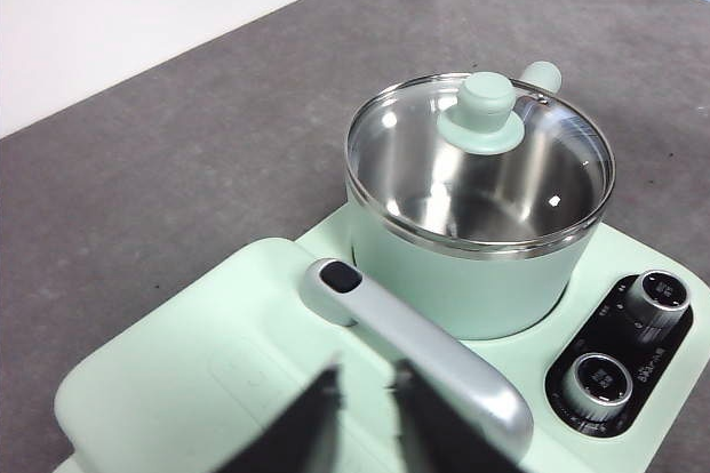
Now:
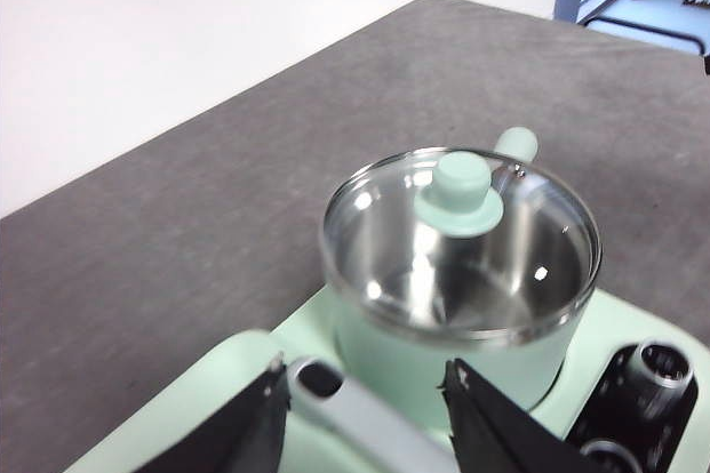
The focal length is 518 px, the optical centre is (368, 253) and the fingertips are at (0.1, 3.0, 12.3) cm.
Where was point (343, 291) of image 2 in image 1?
[365, 201]
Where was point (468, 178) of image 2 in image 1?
[493, 96]
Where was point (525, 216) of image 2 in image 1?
[543, 145]
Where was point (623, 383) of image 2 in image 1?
[622, 309]
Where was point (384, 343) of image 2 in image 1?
[402, 251]
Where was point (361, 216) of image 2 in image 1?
[386, 134]
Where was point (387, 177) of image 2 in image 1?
[412, 99]
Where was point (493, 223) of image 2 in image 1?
[512, 144]
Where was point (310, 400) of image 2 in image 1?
[330, 294]
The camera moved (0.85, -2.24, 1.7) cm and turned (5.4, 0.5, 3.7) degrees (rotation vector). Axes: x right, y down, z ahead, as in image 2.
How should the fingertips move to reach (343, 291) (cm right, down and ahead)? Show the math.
In image 1: (365, 201)
Lens distortion: small
Without the rotation = (365, 201) rotated by (-5.4, -0.5, -3.7) degrees = (359, 250)
Shift in y = 250 - 291 = -41 px
Pixels from centre = 250 - 253 = -3 px
Depth = (focal length · move down - pixels from centre · move ahead) / shift = (518 · (-2.24) - (-3) · 1.7) / (-41) = (-1160.32 - (-5.1)) / (-41) = -1155.22 / (-41) = 28.2 cm
Right of the camera = (x - centre x) · depth / focal length = (343 - 368) · 28.2 / 518 = -1.4 cm
Down from the camera = (y - centre y) · depth / focal length = (291 - 253) · 28.2 / 518 = 2.1 cm
Offset = (right, down, depth) - fingertips = (-1.4, 2.1, 28.2) - (0.1, 3.0, 12.3) = (-1.5, -0.9, 15.9) cm
Between the fingers? no
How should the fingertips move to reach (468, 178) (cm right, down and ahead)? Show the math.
In image 1: (493, 96)
Lens distortion: small
Without the rotation = (493, 96) rotated by (-5.4, -0.5, -3.7) degrees = (477, 141)
Shift in y = 141 - 178 = -37 px
Pixels from centre = 141 - 253 = -112 px
Depth = (focal length · move down - pixels from centre · move ahead) / shift = (518 · (-2.24) - (-112) · 1.7) / (-37) = (-1160.32 - (-190.4)) / (-37) = -969.92 / (-37) = 26.2 cm
Right of the camera = (x - centre x) · depth / focal length = (468 - 368) · 26.2 / 518 = 5.1 cm
Down from the camera = (y - centre y) · depth / focal length = (178 - 253) · 26.2 / 518 = -3.8 cm
Offset = (right, down, depth) - fingertips = (5.1, -3.8, 26.2) - (0.1, 3.0, 12.3) = (5.0, -6.8, 13.9) cm
Between the fingers? no
